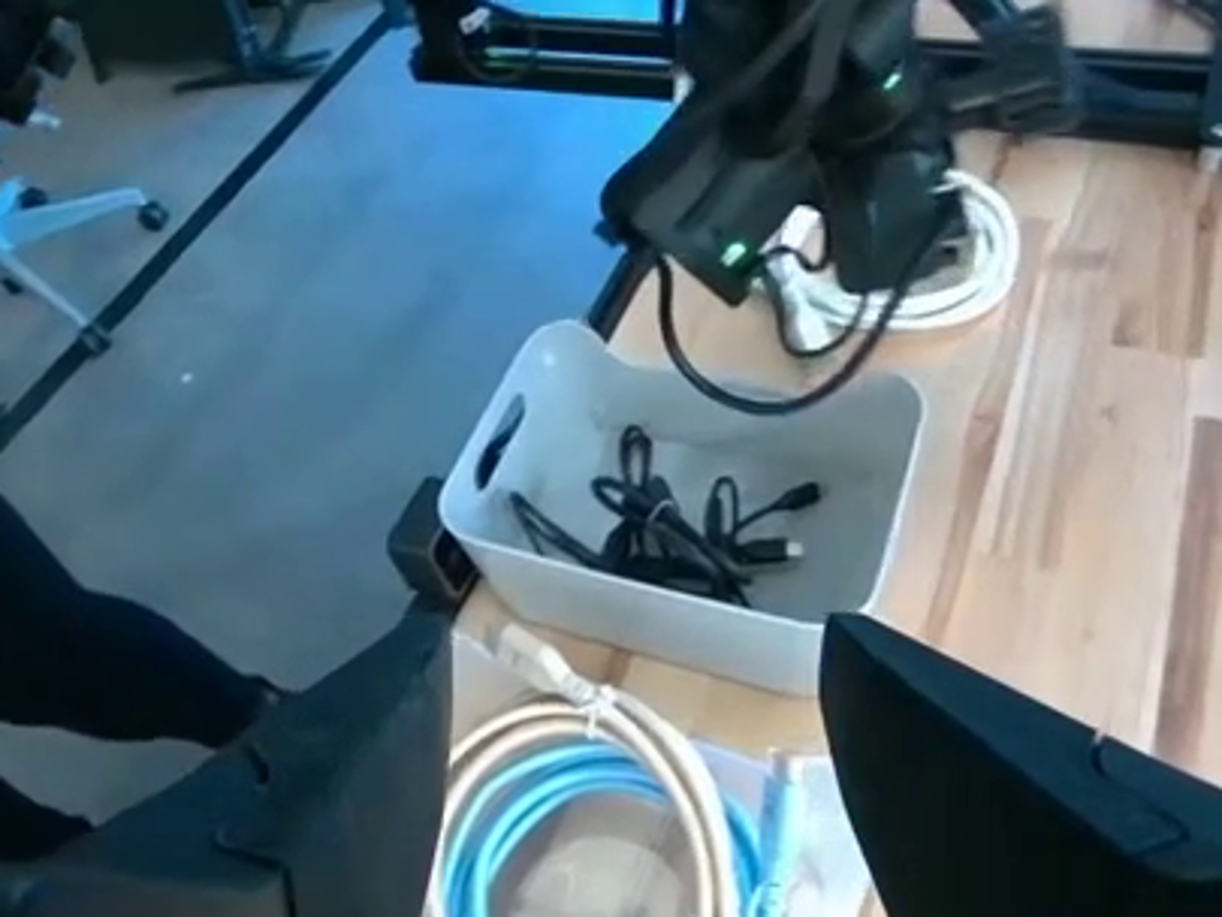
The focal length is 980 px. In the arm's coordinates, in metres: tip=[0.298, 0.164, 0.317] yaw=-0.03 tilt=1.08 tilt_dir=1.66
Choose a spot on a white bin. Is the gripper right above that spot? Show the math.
White bin: pixel (571, 396)
Going straight down, the gripper lands: below the image
Offset right in the image ≈ -0.064 m
Offset up in the image ≈ 0.322 m
Image right, in the arm's axes = (cos(yaw), sin(yaw)) = (cos(-0.03), sin(-0.03)) = (1.000, -0.030)
Image up, in the arm's axes = (-sin(yaw), cos(yaw)) = (0.030, 1.000)
Move = offset right * image right + offset up * image up = -0.064 * (1.000, -0.030) + 0.322 * (0.030, 1.000) = (-0.054, 0.324) m
Target = tip + move = (0.298, 0.164) + (-0.054, 0.324) = (0.244, 0.488) m
Length of the move = sqrt((-0.054)^2 + 0.324^2) = 0.328 m
Lined up (within 0.02 m)? 0.328 >= 0.02, so no
